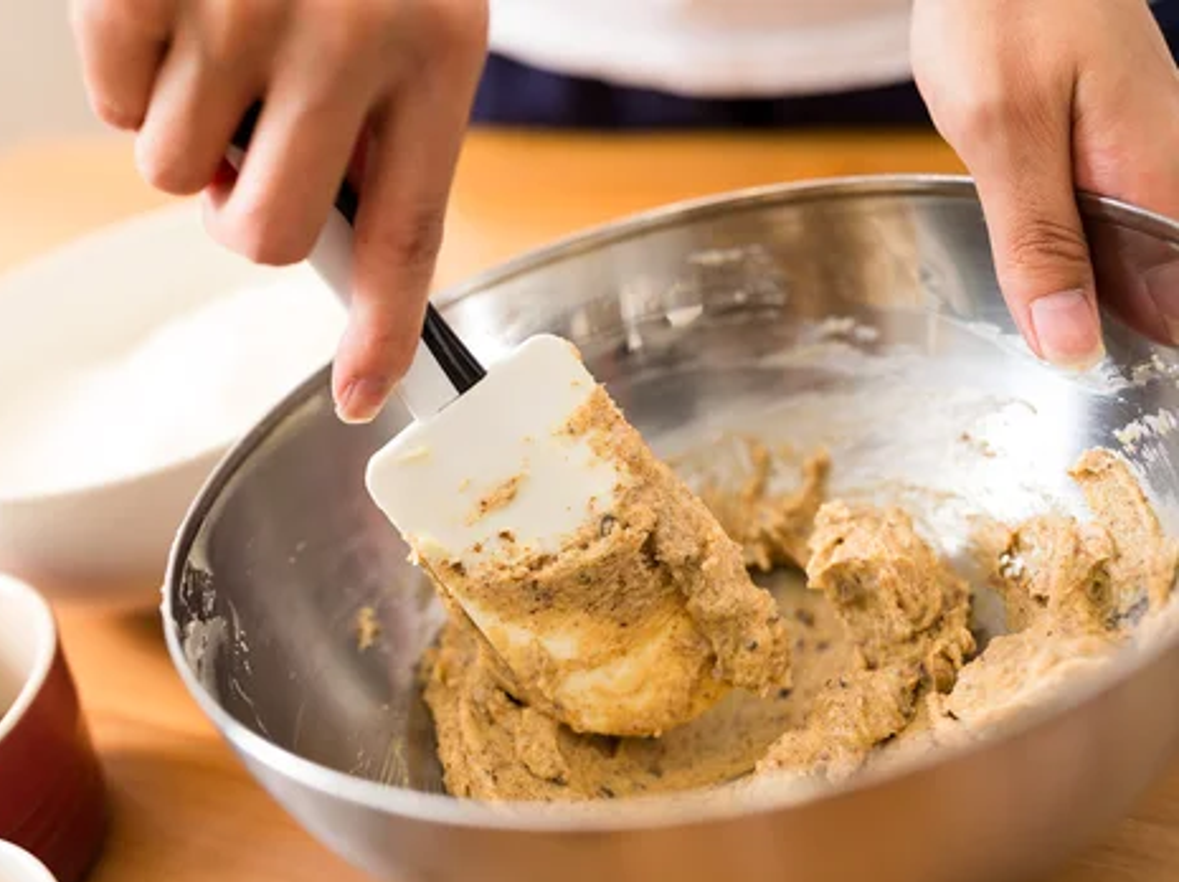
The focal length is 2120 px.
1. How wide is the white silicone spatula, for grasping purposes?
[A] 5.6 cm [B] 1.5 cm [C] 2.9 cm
[A]
